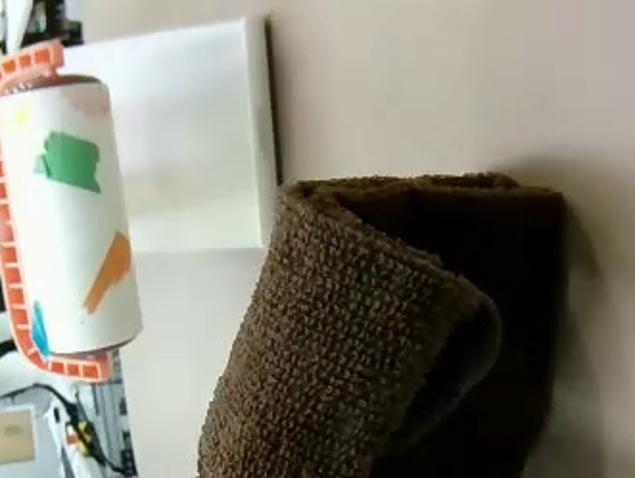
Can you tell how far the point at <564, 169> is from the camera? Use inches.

6.8in

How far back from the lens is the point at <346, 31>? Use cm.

25.8cm

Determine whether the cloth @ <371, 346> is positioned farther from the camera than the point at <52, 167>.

no

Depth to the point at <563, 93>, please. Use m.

0.170m

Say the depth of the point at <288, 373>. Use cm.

11.4cm

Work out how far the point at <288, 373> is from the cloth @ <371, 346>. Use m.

0.014m

